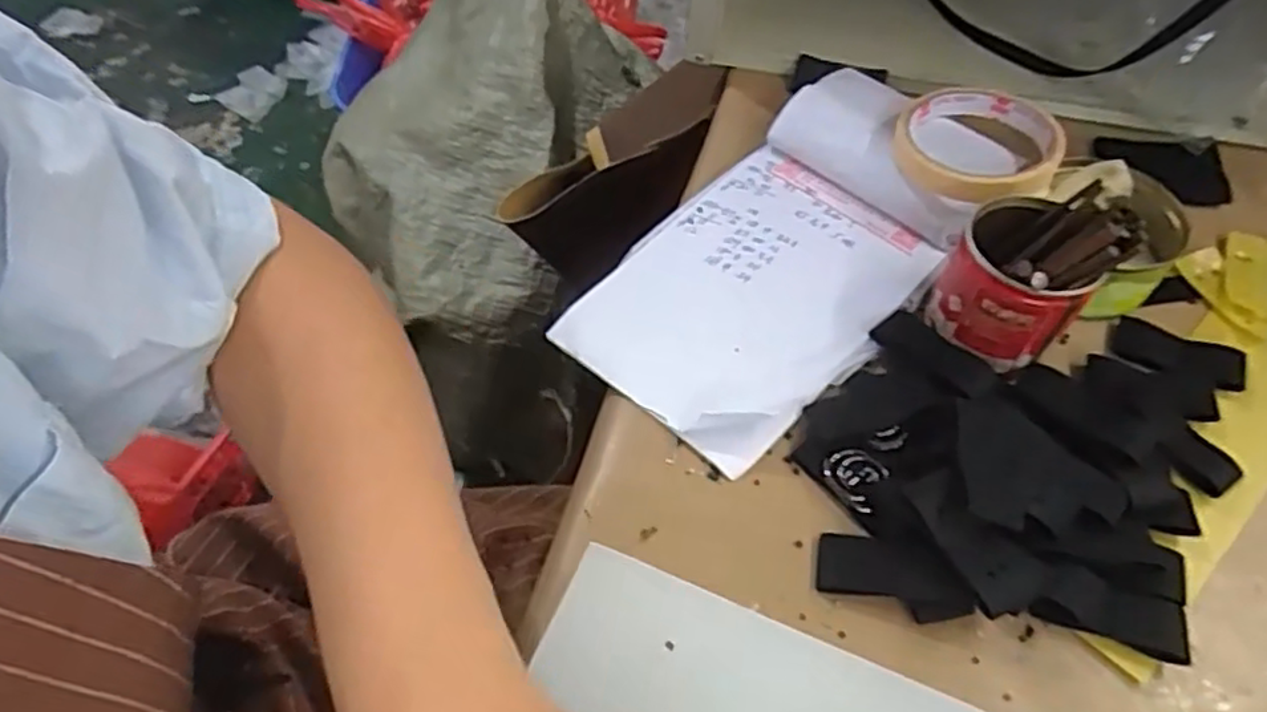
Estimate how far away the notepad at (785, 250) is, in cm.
43.2
